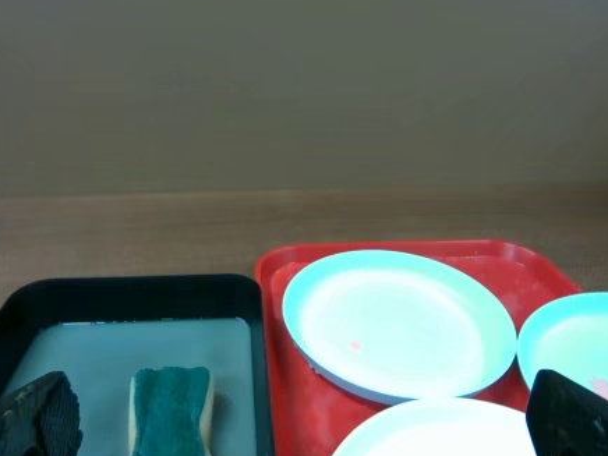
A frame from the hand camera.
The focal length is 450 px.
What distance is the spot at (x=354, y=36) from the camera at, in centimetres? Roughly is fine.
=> Roughly 57 cm.
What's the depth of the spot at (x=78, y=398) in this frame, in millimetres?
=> Around 300 mm.
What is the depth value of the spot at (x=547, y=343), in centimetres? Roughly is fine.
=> The depth is 35 cm.
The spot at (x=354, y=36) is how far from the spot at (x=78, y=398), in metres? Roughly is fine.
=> That's roughly 0.49 m.
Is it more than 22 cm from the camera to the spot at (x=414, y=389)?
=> yes
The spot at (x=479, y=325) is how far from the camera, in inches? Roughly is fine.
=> It's about 15 in away.
